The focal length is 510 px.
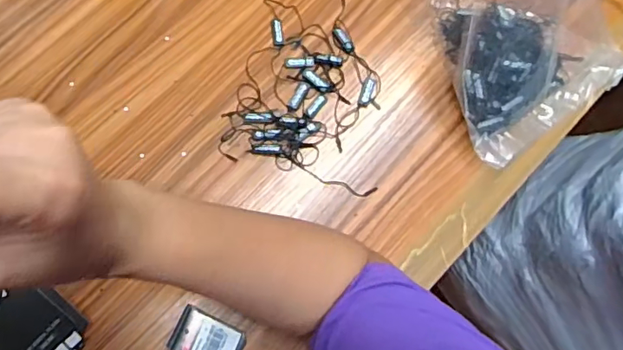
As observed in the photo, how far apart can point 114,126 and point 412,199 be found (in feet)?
0.919

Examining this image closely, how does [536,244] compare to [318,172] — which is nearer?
[318,172]

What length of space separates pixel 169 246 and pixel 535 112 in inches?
15.36

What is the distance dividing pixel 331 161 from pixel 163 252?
251mm

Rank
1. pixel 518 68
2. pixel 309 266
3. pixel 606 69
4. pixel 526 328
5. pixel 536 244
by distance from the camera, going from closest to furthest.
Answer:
pixel 309 266 → pixel 518 68 → pixel 606 69 → pixel 536 244 → pixel 526 328

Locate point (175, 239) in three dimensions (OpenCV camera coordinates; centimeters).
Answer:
(-7.0, 3.3, 25.6)

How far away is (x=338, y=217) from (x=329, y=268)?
0.416ft

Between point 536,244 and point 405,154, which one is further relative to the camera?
point 536,244

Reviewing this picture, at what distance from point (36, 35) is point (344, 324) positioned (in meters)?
0.394

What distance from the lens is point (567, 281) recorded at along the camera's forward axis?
90.1 cm

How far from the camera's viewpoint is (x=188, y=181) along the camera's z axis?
0.447 metres

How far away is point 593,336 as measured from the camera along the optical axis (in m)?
0.919

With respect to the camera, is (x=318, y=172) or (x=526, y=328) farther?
(x=526, y=328)

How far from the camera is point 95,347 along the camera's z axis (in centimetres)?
40.9

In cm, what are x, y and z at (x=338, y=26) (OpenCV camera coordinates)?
(2.5, -14.6, 51.0)

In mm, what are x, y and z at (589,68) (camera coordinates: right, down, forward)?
(263, -103, 526)

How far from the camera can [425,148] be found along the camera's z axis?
492mm

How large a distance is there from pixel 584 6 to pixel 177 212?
0.466 metres

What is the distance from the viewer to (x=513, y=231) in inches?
39.36

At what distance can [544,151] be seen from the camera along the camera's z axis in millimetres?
506

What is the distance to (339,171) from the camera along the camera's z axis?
1.567ft

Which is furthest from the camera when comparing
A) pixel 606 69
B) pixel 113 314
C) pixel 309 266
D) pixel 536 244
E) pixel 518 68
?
pixel 536 244

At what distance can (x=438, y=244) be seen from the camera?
47.0cm
